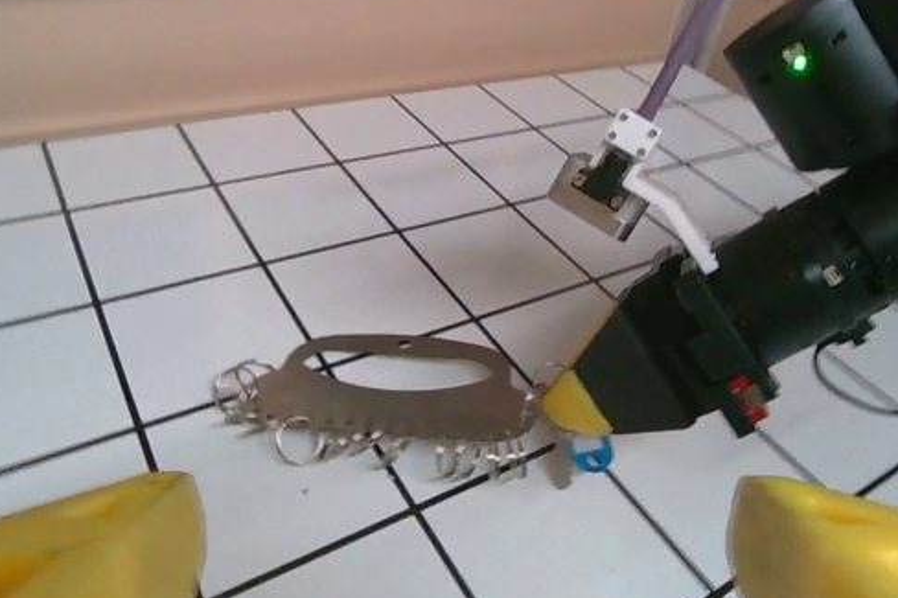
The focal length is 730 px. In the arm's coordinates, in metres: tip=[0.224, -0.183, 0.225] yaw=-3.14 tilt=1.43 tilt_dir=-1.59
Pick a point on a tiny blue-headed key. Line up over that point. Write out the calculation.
Tiny blue-headed key: at (591, 453)
Spot straight below the gripper: below the image
Gap right in the image: about 0.094 m
Gap up in the image: about 0.181 m
Image right, in the arm's axes = (cos(yaw), sin(yaw)) = (cos(-3.14), sin(-3.14)) = (-1.000, -0.002)
Image up, in the arm's axes = (-sin(yaw), cos(yaw)) = (0.002, -1.000)
Move = gap right * image right + gap up * image up = 0.094 * (-1.000, -0.002) + 0.181 * (0.002, -1.000) = (-0.094, -0.181) m
Target = tip + move = (0.224, -0.183) + (-0.094, -0.181) = (0.130, -0.364) m
Distance to move = sqrt((-0.094)^2 + (-0.181)^2) = 0.204 m
Lined up before moving (within 0.02 m)? 0.204 >= 0.02, so no
